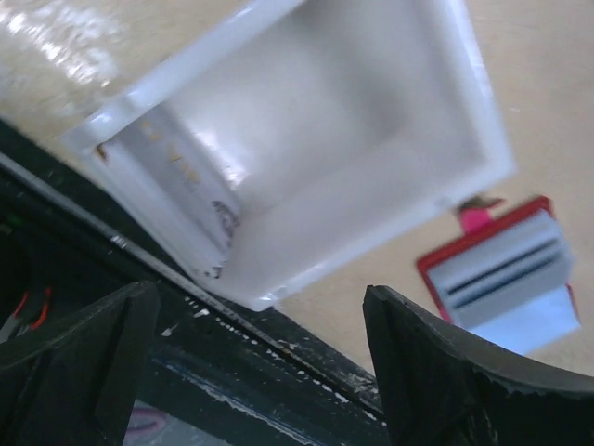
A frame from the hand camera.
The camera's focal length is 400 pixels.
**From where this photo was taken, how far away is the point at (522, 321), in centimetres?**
33.1

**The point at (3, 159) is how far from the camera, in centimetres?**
22.9

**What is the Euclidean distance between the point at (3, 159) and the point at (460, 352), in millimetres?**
263

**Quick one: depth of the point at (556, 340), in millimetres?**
368

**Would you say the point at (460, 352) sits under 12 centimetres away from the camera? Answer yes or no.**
Yes.

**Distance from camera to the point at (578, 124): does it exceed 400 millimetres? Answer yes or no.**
No.

